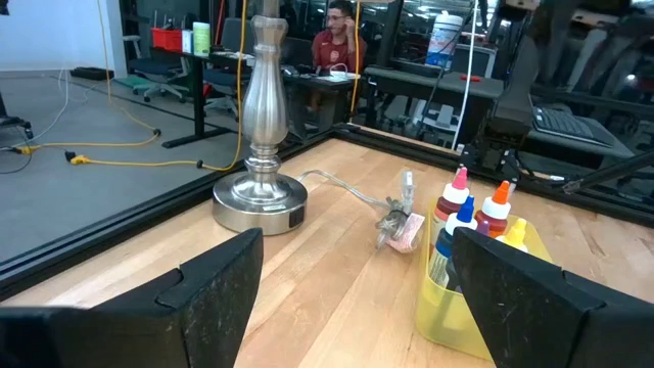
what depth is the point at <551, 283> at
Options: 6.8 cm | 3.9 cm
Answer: 6.8 cm
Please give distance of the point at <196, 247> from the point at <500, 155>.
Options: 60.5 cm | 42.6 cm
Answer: 60.5 cm
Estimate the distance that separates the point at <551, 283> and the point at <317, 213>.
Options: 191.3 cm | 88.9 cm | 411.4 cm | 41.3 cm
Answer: 41.3 cm
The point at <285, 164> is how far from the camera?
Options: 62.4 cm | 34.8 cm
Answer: 62.4 cm
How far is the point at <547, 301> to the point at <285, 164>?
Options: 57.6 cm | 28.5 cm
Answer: 57.6 cm
